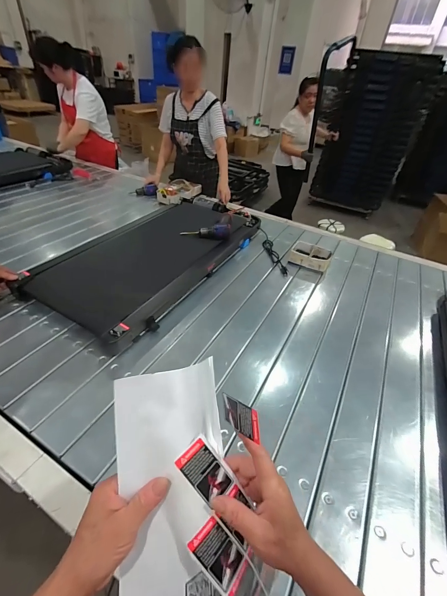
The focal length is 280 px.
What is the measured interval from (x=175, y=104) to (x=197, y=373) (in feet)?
6.579

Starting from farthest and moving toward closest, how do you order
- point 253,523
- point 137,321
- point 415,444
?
point 137,321 > point 415,444 > point 253,523

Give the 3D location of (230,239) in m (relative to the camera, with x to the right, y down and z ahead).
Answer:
(0.032, -0.267, 1.285)

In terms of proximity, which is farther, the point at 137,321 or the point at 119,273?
the point at 119,273

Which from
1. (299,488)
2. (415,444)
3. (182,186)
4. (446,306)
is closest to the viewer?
(299,488)

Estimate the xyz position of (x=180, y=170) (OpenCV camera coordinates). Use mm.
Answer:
(-309, -918, 2012)

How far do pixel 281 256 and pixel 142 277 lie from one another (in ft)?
2.182

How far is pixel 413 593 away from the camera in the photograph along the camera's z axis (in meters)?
0.498

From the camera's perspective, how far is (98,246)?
47.45 inches

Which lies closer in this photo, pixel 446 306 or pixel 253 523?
pixel 253 523

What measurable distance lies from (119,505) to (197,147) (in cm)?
200.1

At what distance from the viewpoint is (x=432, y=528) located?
21.94 inches

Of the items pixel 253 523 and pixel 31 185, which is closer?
pixel 253 523

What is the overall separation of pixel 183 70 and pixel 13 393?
183.4 cm

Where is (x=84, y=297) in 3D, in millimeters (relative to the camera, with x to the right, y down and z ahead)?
(-521, -1, 1050)

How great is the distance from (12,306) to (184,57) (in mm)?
1616

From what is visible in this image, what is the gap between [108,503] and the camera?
0.265m

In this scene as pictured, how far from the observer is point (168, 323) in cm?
93.9

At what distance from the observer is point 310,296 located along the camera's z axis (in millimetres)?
1207

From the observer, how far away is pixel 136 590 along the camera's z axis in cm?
27.2

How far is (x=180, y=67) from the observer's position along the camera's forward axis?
1.638 metres

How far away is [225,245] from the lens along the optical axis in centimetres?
126.7

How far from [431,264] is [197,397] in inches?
68.78
